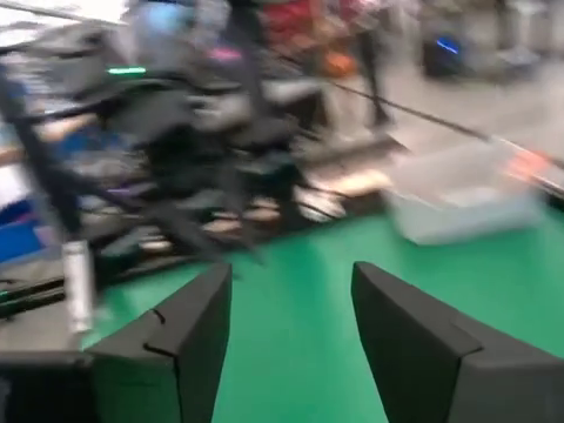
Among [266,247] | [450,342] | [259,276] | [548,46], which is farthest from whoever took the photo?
[548,46]

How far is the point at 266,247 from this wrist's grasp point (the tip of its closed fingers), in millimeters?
578

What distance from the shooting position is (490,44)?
440.8 cm

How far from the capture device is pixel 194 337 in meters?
0.066

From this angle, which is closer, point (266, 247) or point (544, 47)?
point (266, 247)

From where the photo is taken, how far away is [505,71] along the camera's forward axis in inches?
171.26

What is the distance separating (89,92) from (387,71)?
488.4 cm

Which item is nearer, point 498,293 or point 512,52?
point 498,293

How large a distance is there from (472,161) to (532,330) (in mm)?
312

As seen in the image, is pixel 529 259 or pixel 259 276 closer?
pixel 529 259

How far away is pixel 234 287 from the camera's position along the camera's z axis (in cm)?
59.7

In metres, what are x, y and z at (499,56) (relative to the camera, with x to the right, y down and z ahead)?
(2.429, -1.730, 4.414)

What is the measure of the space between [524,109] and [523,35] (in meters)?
1.539

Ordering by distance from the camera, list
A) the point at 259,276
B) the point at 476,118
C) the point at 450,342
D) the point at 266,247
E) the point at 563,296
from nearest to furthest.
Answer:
1. the point at 450,342
2. the point at 563,296
3. the point at 259,276
4. the point at 266,247
5. the point at 476,118

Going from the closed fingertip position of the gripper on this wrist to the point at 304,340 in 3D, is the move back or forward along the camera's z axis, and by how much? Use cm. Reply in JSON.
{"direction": "forward", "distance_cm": 35.0}

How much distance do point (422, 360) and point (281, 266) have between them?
1.804 ft

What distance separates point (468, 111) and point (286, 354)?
383.6 centimetres

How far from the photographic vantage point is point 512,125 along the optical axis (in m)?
3.139

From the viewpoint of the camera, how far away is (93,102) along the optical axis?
1.003 ft

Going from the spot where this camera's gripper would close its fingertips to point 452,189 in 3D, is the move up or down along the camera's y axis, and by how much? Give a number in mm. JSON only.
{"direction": "up", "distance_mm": 55}

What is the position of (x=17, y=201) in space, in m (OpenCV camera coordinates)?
(-1.852, -0.069, 2.533)

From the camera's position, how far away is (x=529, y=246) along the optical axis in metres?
0.515

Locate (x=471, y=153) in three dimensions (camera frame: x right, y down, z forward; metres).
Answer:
(0.303, -0.093, 0.630)

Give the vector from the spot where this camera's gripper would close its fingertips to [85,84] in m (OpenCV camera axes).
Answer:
(-0.170, -0.127, 0.201)

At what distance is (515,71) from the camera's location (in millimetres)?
4307

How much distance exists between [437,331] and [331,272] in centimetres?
50.9

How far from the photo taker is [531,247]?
0.512 m
